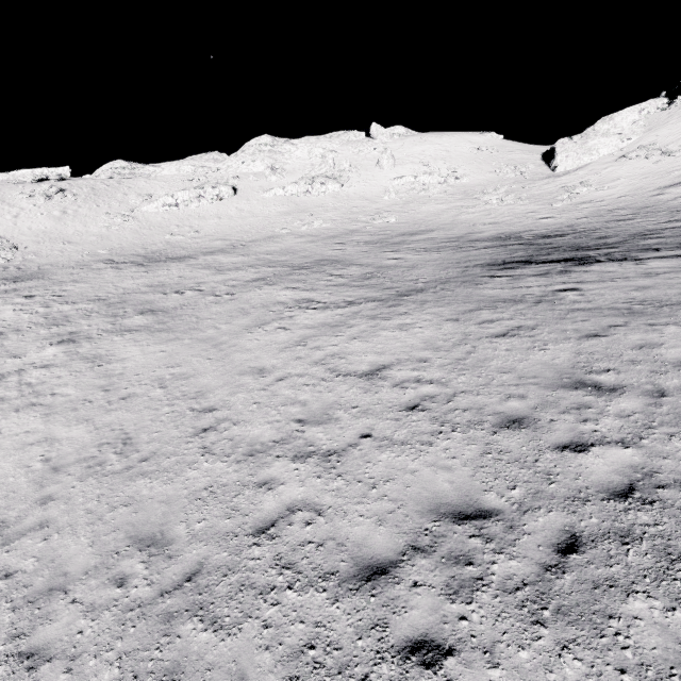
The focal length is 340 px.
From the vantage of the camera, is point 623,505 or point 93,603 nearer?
point 623,505

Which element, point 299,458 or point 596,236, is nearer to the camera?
point 299,458

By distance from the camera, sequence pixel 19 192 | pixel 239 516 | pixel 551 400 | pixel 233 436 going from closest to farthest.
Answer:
pixel 239 516 < pixel 551 400 < pixel 233 436 < pixel 19 192

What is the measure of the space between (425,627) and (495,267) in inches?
645

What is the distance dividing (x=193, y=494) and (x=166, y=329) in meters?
11.3

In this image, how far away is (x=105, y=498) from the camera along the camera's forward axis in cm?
799

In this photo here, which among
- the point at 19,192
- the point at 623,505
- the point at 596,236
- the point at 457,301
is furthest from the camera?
the point at 19,192

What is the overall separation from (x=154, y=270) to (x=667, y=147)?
176ft

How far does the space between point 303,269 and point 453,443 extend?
61.0ft

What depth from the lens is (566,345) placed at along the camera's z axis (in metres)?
9.10

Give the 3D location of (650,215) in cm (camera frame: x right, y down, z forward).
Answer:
(2411, -972, 2647)

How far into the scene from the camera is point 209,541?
645cm

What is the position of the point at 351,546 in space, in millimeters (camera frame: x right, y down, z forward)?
(183, 3373, 5578)

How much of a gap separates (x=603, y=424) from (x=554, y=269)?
1106 centimetres

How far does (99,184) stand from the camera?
49.1 meters

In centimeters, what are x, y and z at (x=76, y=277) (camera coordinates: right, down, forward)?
(-2142, -513, 2758)

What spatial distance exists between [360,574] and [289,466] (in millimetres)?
2955

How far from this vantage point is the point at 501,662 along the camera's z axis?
3834 mm

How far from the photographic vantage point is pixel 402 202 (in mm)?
44188

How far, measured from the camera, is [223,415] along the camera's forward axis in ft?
32.7

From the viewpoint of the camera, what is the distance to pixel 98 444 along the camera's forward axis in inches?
395

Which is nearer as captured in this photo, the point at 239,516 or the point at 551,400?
the point at 239,516

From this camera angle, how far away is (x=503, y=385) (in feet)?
27.0
